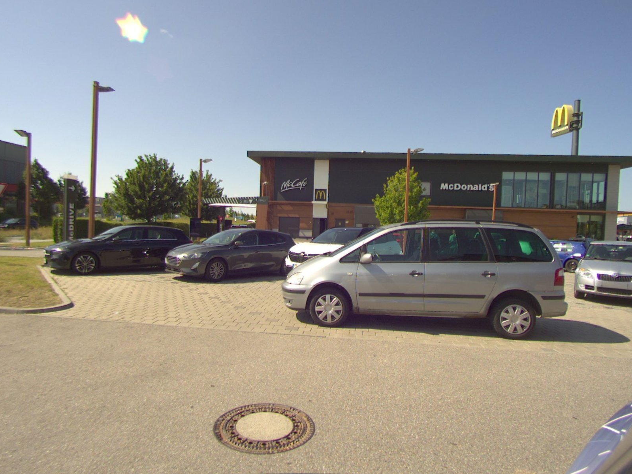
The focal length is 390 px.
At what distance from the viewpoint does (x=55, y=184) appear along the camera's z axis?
190 ft

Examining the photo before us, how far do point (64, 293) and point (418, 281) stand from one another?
6.75 meters

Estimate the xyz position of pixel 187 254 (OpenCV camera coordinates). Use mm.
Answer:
(-3415, 447, 10294)

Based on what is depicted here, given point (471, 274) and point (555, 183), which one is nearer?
point (471, 274)

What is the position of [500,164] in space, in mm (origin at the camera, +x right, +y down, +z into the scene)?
(19505, -7392, 42260)

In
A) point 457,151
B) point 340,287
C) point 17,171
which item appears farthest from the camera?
point 17,171

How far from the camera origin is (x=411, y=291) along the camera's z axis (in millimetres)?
6207

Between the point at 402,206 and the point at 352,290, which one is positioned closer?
the point at 352,290

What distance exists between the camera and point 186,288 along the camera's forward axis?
30.3ft

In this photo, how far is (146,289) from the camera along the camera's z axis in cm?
895

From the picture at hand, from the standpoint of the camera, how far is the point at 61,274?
10.6 m

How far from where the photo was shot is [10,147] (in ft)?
191

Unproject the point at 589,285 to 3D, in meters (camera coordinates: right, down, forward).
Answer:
(6.77, 1.16, 10.02)

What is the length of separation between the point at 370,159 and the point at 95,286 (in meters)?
37.3

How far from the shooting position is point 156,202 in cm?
2804

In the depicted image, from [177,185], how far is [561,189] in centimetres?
3796

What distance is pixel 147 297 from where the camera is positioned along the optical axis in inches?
313

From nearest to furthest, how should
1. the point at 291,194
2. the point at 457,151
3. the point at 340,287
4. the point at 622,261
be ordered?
1. the point at 340,287
2. the point at 622,261
3. the point at 457,151
4. the point at 291,194

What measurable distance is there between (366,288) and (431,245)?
123 cm

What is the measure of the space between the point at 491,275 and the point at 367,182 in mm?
38116

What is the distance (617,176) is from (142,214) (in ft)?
150

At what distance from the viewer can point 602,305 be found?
9.22 m

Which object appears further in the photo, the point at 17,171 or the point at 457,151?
the point at 17,171
